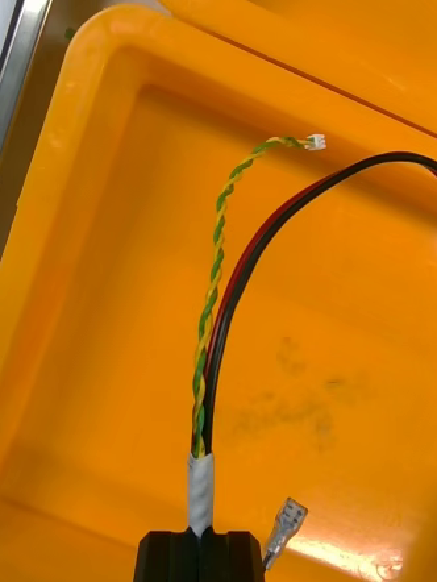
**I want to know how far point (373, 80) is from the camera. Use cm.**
20.6 cm

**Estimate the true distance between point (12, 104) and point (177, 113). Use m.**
0.082 m

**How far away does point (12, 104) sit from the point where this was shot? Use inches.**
9.8 in

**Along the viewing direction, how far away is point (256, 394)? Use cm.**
30.6 cm

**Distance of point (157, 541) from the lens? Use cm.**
9.6 cm

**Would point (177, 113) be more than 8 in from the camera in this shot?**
yes

